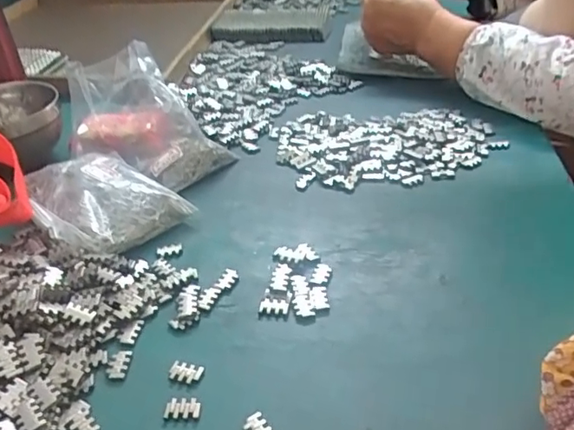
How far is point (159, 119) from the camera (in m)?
0.488
